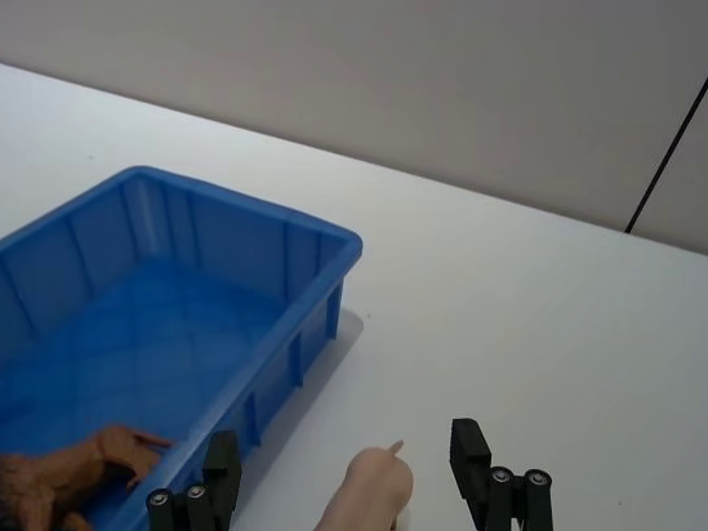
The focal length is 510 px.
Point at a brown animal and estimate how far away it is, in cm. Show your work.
Position in the image: (363, 509)
Opposite edges: (341, 487), (396, 517)
Apparent size = sqrt((396 - 341)^2 + (517 - 487)^2) = 63 px
Physical size: about 2.6 cm
Distance = focal length * physical size / apparent size = 510 * 2.6 / 63 = 21.0 cm
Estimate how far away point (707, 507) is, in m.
0.266
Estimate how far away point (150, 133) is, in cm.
55.2
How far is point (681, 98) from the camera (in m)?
0.393
